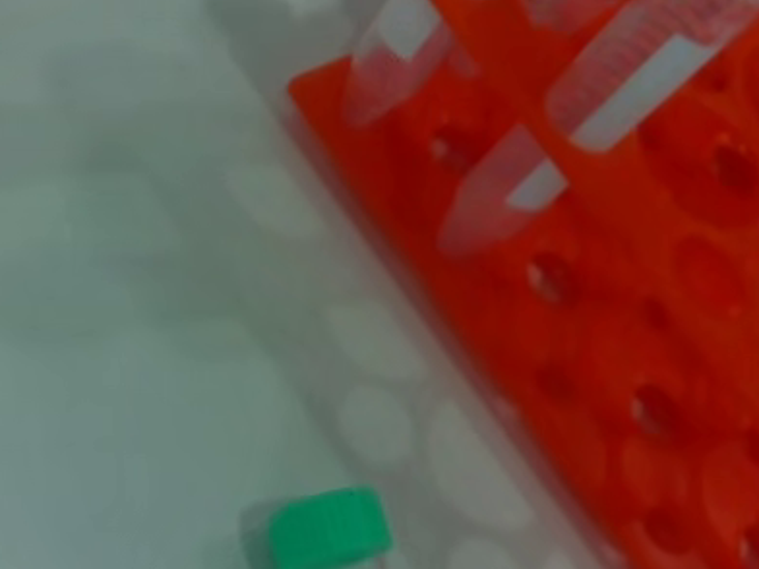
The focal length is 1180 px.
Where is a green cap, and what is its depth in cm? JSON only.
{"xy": [335, 529], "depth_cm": 19.7}
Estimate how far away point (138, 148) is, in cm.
23.8
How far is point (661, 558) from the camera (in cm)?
23.1
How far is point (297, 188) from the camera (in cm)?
24.8
